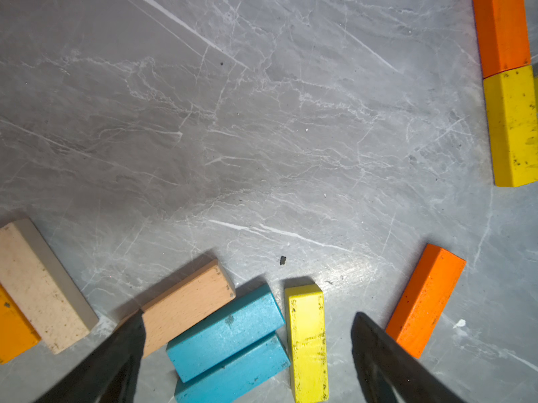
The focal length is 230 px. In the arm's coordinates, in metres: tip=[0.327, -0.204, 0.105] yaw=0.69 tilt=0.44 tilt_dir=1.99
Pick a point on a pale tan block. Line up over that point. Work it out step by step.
Pale tan block: pixel (20, 259)
Going straight down, the gripper lands at: (237, 258)
Offset right in the picture ≈ -0.147 m
Offset up in the picture ≈ 0.010 m
Picture right, in the arm's axes = (cos(yaw), sin(yaw)) = (cos(0.69), sin(0.69)) = (0.771, 0.637)
Picture up, in the arm's axes = (-sin(yaw), cos(yaw)) = (-0.637, 0.771)
Move = offset right * picture right + offset up * picture up = -0.147 * (0.771, 0.637) + 0.010 * (-0.637, 0.771) = (-0.120, -0.086) m
Target = tip + move = (0.327, -0.204) + (-0.120, -0.086) = (0.207, -0.290) m
Distance to move = sqrt((-0.120)^2 + (-0.086)^2) = 0.148 m
Lined up before the move (within 0.02 m)? 0.148 >= 0.02, so no
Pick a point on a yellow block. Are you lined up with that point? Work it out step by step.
Yellow block: pixel (305, 298)
Going straight down, the gripper lands at: (237, 258)
Offset right in the picture ≈ 0.053 m
Offset up in the picture ≈ -0.028 m
Picture right, in the arm's axes = (cos(yaw), sin(yaw)) = (cos(0.69), sin(0.69)) = (0.771, 0.637)
Picture up, in the arm's axes = (-sin(yaw), cos(yaw)) = (-0.637, 0.771)
Move = offset right * picture right + offset up * picture up = 0.053 * (0.771, 0.637) + (-0.028) * (-0.637, 0.771) = (0.059, 0.012) m
Target = tip + move = (0.327, -0.204) + (0.059, 0.012) = (0.386, -0.192) m
Distance to move = sqrt(0.059^2 + 0.012^2) = 0.060 m
Lined up (within 0.02 m)? 0.060 >= 0.02, so no
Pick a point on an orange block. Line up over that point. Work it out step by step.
Orange block: pixel (439, 267)
Going straight down, the gripper lands at: (237, 258)
Offset right in the picture ≈ 0.171 m
Offset up in the picture ≈ -0.010 m
Picture right, in the arm's axes = (cos(yaw), sin(yaw)) = (cos(0.69), sin(0.69)) = (0.771, 0.637)
Picture up, in the arm's axes = (-sin(yaw), cos(yaw)) = (-0.637, 0.771)
Move = offset right * picture right + offset up * picture up = 0.171 * (0.771, 0.637) + (-0.010) * (-0.637, 0.771) = (0.138, 0.101) m
Target = tip + move = (0.327, -0.204) + (0.138, 0.101) = (0.465, -0.103) m
Distance to move = sqrt(0.138^2 + 0.101^2) = 0.171 m
Lined up before the move (within 0.02 m)? 0.171 >= 0.02, so no
